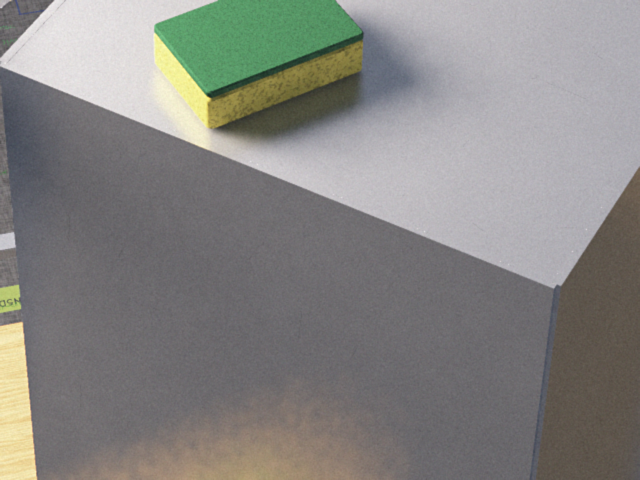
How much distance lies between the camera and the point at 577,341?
64.38 inches

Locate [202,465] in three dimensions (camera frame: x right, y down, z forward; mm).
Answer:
(-83, 158, 1844)

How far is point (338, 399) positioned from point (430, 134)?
7.85 inches

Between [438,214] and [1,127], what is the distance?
2.457m

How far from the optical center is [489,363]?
5.297ft

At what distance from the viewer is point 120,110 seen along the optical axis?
1636 millimetres

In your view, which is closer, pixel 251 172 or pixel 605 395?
pixel 251 172

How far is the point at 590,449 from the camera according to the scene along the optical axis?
5.891 feet

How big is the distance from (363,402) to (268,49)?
9.59 inches

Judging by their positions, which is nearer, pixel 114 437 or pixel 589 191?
pixel 589 191

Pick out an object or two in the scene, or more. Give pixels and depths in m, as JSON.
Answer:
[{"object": "sponge", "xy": [255, 53], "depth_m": 1.626}]

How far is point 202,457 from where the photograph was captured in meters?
1.838

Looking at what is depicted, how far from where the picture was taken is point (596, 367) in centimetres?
171.5

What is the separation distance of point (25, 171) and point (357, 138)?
238mm

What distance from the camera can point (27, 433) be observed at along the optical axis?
2349mm

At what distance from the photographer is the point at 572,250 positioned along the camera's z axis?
1562mm

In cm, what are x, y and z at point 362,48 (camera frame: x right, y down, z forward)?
(2.7, -12.0, 165.1)

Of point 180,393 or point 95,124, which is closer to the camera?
point 95,124
